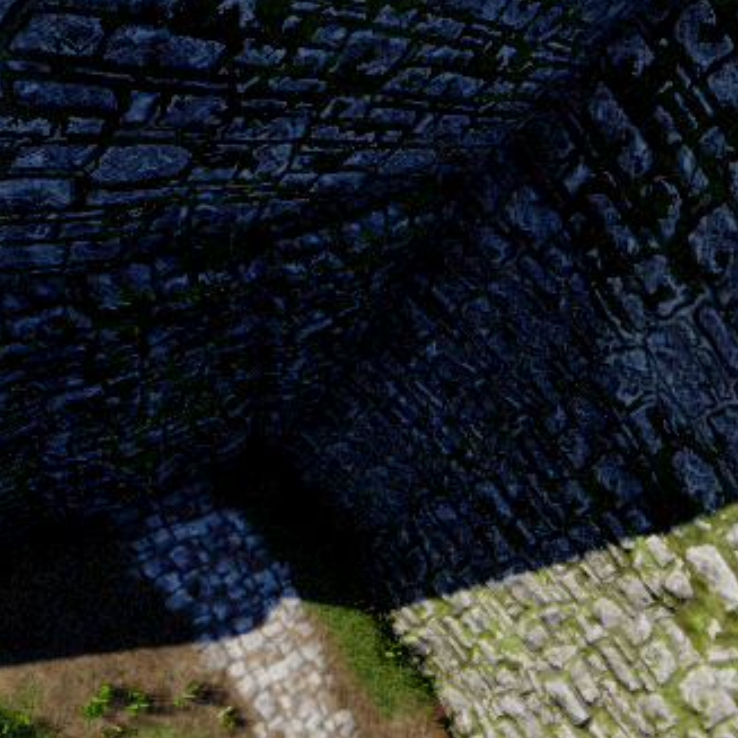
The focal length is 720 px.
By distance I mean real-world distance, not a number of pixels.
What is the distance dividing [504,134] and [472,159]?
543 millimetres

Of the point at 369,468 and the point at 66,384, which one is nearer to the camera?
the point at 66,384

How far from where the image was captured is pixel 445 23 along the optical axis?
7.46m

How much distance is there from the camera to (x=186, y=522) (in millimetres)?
12648

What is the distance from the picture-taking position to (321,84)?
7.41 metres

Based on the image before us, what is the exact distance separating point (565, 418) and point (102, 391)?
6.36 m

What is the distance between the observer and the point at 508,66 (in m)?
8.69

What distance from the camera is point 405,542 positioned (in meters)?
13.0

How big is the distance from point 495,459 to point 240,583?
15.8 feet

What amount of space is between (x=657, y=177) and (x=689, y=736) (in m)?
8.46

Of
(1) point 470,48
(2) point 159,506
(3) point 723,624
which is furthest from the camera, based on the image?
(2) point 159,506

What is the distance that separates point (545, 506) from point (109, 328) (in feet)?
22.0

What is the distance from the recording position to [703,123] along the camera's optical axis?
871 cm

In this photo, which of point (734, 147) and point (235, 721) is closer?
point (734, 147)

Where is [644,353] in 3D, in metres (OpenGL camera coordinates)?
(3.96, 0.22, -9.88)

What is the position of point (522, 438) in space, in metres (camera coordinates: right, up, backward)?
(2.52, -1.15, -11.36)

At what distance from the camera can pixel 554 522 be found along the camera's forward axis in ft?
36.8

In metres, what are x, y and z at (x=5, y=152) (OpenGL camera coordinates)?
(-2.68, 1.59, -6.37)

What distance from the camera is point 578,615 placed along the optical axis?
11.2m

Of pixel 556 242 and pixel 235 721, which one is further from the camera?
pixel 235 721

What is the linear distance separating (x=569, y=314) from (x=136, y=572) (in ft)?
25.6

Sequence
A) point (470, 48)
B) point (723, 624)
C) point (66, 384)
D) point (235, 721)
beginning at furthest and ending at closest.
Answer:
point (235, 721), point (723, 624), point (66, 384), point (470, 48)

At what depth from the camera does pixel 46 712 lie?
10326 millimetres
